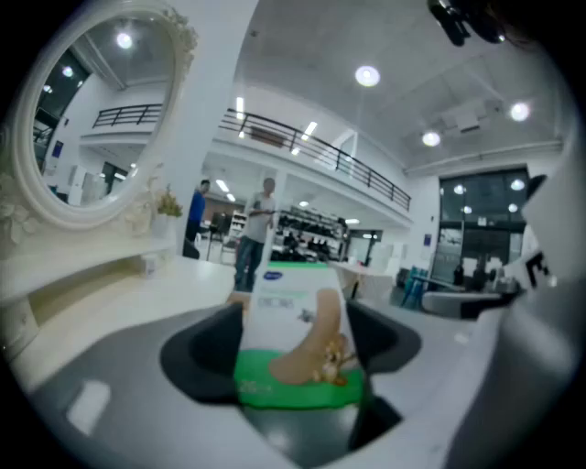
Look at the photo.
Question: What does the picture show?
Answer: A gripper holds a white and green package with a cartoon animal on it, near a white vanity with an oval mirror, while two people stand in the background.

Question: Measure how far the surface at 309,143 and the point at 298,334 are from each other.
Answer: Around 3.93 m

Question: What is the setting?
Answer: A large indoor space with a railed upper level

